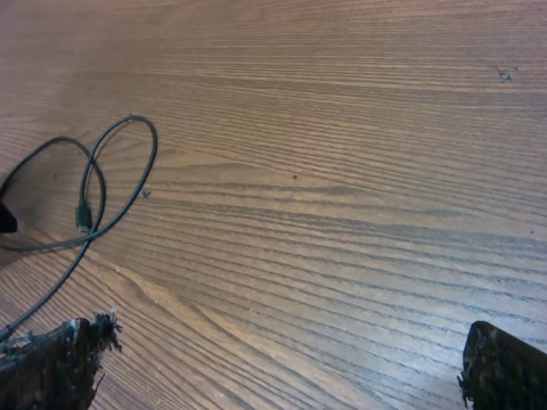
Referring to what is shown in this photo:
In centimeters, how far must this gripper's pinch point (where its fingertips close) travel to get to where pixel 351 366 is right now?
14.4

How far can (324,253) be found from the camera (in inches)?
10.07

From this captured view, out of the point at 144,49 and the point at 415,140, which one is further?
the point at 144,49

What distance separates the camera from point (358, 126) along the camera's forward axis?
0.960 ft

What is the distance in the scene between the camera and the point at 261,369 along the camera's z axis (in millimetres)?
237

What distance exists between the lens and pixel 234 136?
0.342 meters

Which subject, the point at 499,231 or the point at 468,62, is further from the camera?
the point at 468,62

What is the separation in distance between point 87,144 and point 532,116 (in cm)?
43.0

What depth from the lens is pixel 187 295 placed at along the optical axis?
283 mm

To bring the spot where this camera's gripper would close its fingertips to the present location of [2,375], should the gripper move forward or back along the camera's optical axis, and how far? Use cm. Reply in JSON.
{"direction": "back", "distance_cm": 3.1}

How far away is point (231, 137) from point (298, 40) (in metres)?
0.124

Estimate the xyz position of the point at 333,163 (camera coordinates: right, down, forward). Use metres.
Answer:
(0.047, -0.032, 0.286)

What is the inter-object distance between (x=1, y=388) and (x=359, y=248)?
8.33 inches

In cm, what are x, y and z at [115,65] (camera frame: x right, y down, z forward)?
(-20.5, -18.2, 48.5)

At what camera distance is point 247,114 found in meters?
0.348

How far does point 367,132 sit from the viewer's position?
0.942 feet

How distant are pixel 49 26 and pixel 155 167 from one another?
46.3 cm

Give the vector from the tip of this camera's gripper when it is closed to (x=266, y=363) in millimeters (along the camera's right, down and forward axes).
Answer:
(-8, 68, 142)

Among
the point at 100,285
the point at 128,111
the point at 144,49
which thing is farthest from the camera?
the point at 144,49

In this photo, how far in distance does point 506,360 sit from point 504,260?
0.522ft

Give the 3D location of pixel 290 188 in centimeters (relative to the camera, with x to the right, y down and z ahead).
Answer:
(1.3, -1.3, 29.1)

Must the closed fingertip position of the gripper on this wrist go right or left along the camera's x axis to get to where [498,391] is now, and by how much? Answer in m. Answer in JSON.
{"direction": "right", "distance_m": 0.047}

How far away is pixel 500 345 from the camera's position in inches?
3.09

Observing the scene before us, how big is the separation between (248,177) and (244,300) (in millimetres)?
104

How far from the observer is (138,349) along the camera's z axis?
279mm

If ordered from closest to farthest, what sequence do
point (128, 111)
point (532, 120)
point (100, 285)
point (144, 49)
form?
1. point (532, 120)
2. point (100, 285)
3. point (128, 111)
4. point (144, 49)

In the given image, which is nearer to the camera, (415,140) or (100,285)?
(415,140)
